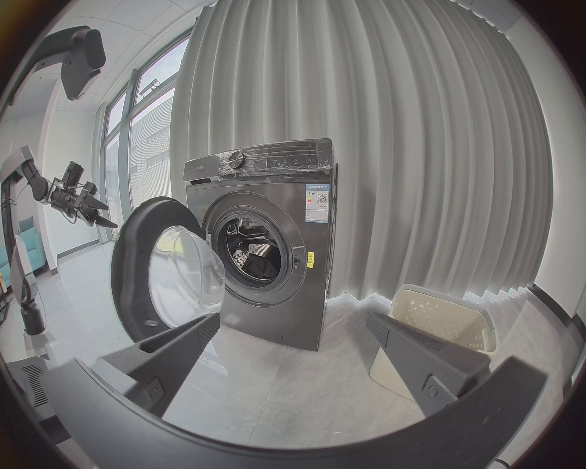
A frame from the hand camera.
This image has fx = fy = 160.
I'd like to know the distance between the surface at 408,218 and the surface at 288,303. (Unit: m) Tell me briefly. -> distance from the surface at 408,218 to the surface at 288,303 is roughly 0.766 meters
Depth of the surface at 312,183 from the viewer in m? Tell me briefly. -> Relative to the camera, the surface at 312,183 sits at a depth of 0.431 meters.
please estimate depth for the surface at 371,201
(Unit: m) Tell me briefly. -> The distance from the camera to the surface at 371,201 is 0.787 meters.
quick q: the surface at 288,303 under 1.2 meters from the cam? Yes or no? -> Yes
